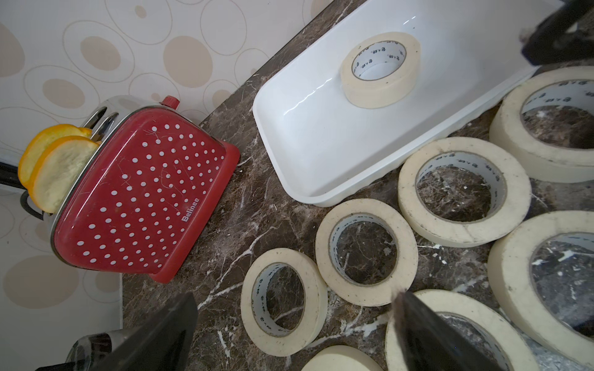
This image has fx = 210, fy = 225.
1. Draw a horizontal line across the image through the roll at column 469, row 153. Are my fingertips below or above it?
Below
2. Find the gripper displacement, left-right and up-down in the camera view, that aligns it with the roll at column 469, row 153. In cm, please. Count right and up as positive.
(19.7, 1.2)
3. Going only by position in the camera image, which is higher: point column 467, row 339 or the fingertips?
The fingertips
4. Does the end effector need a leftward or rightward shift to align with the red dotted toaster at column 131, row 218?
left
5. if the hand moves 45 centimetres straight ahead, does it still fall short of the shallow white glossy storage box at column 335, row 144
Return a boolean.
False
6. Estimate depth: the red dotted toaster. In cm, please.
30.2
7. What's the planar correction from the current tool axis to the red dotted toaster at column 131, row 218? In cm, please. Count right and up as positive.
(-23.8, -8.8)
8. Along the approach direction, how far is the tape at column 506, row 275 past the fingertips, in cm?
7.2
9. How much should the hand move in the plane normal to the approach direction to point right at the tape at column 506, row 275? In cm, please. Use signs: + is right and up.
(19.2, -6.6)
